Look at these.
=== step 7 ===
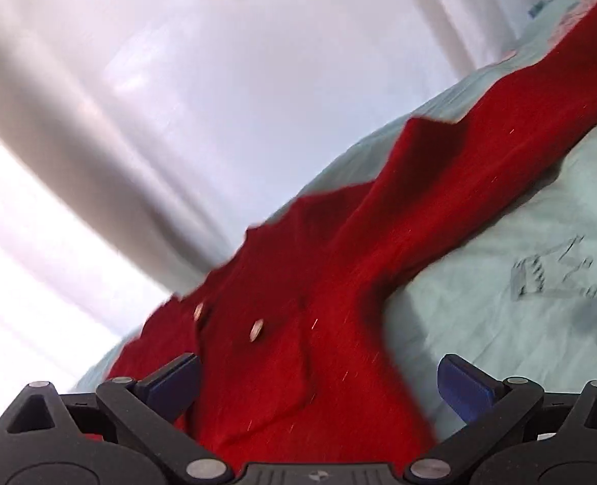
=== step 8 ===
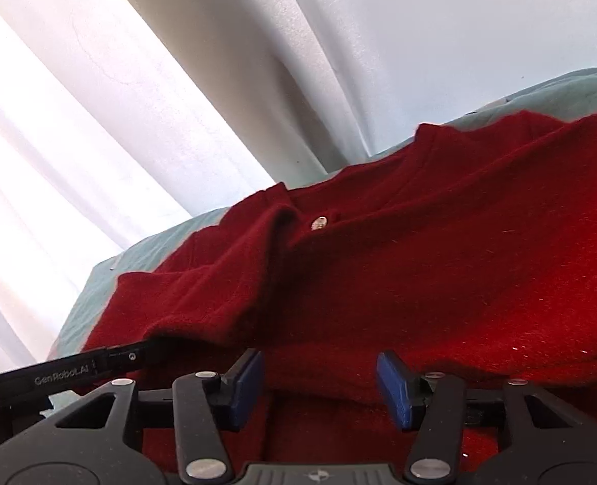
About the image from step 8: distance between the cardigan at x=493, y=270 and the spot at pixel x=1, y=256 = 0.803 m
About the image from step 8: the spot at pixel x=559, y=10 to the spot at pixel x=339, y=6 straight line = 0.228 m
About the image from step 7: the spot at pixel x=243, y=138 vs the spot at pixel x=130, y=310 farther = the spot at pixel x=130, y=310
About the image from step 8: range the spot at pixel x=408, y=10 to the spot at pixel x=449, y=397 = 0.367 m
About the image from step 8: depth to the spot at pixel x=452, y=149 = 0.286 m
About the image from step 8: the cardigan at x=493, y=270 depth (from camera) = 0.176 m
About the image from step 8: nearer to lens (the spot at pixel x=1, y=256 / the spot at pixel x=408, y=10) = the spot at pixel x=408, y=10
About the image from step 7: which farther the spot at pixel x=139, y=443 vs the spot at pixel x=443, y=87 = the spot at pixel x=443, y=87
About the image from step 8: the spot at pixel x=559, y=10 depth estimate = 0.263 m
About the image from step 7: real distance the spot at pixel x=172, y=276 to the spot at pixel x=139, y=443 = 0.596 m
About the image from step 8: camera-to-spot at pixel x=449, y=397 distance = 0.077 m
